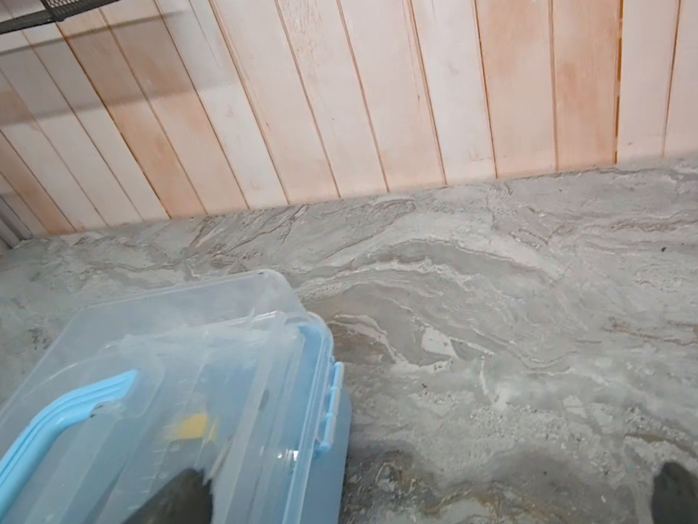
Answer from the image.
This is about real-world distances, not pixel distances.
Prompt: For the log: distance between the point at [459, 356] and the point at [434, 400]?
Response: About 3.9 centimetres apart.

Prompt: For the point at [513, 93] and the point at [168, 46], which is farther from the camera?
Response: The point at [168, 46], by depth.

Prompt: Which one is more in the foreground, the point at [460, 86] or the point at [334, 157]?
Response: That's the point at [460, 86].

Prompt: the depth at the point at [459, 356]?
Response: The camera is 33.3 centimetres from the point at [459, 356].

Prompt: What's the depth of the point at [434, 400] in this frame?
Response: The camera is 31.4 centimetres from the point at [434, 400].

